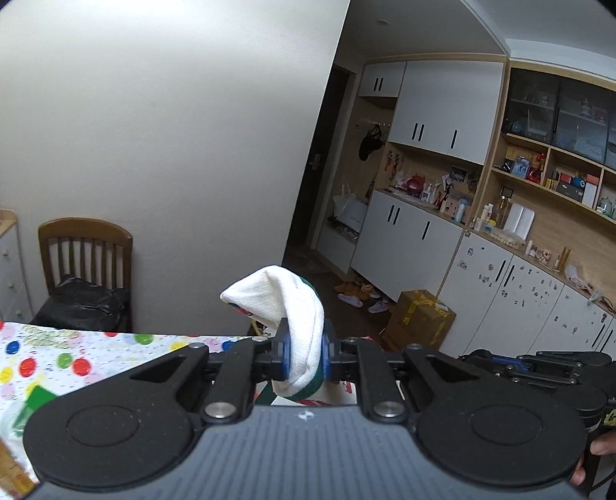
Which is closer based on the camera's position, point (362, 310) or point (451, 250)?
point (451, 250)

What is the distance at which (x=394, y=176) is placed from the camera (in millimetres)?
2609

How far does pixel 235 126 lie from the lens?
1063 mm

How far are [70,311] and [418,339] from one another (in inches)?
76.03

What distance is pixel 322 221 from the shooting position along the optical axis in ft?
10.70

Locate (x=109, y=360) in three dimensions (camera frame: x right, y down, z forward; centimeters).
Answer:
(-37.3, 20.0, 43.3)

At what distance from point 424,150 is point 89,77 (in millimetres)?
2310

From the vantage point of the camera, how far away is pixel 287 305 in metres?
0.14

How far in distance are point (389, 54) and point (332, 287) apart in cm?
244.4

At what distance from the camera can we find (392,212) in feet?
7.80

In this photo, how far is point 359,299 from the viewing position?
2.54 metres

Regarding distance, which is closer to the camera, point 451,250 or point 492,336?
point 492,336

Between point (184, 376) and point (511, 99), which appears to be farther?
point (511, 99)

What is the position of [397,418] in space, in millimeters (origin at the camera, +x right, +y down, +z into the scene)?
(21, 37, 56)

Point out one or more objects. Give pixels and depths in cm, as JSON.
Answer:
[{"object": "wooden chair", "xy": [87, 254], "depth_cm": 94.4}]

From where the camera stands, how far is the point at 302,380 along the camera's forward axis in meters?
0.12

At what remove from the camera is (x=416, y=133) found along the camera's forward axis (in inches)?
83.30

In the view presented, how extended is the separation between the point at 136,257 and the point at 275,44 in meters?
1.08
